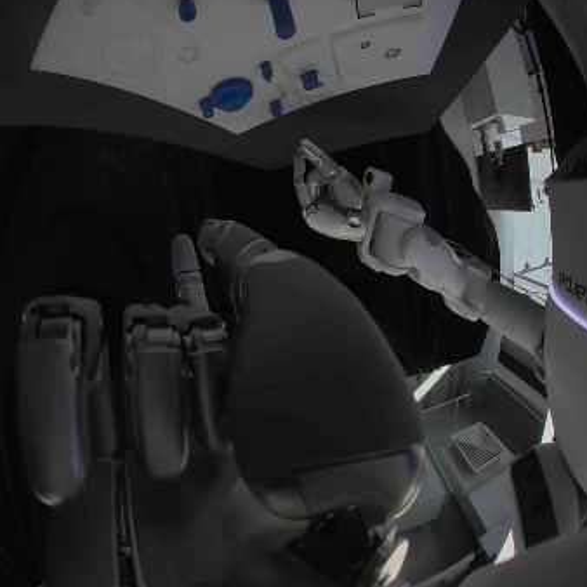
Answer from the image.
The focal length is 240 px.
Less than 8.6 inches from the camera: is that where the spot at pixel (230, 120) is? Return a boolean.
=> False
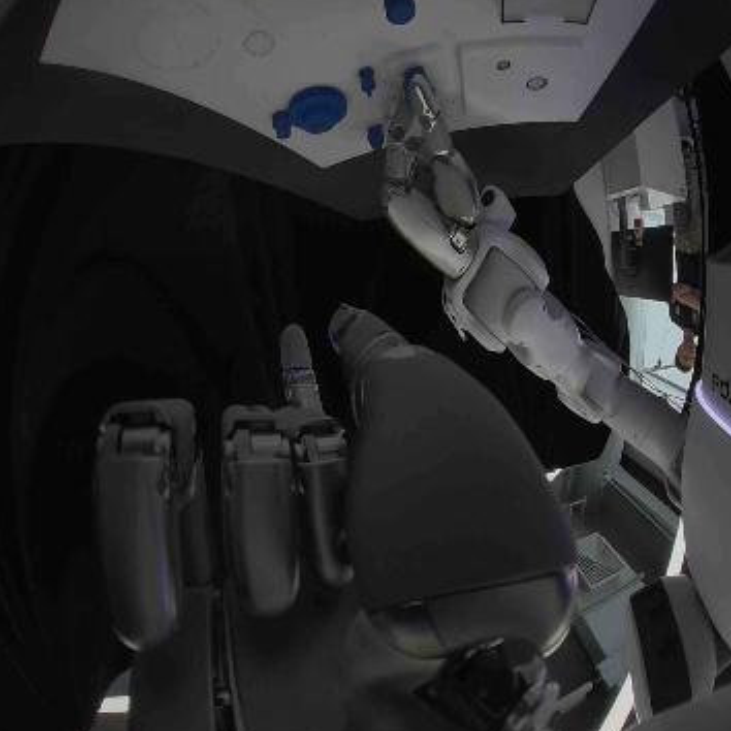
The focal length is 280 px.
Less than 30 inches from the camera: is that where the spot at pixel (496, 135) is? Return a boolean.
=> True
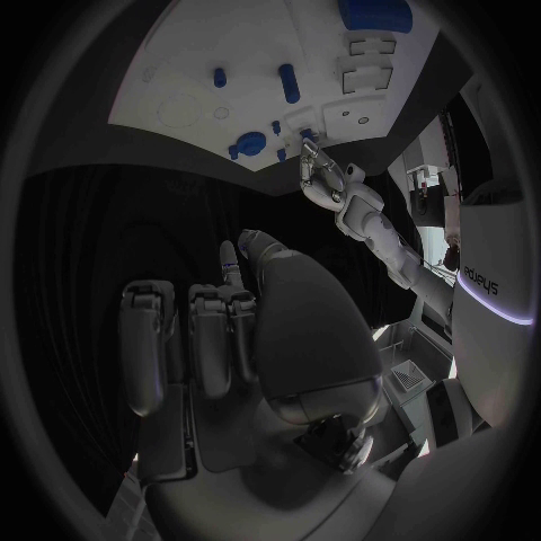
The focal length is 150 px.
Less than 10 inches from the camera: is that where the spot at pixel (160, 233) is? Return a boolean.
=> False
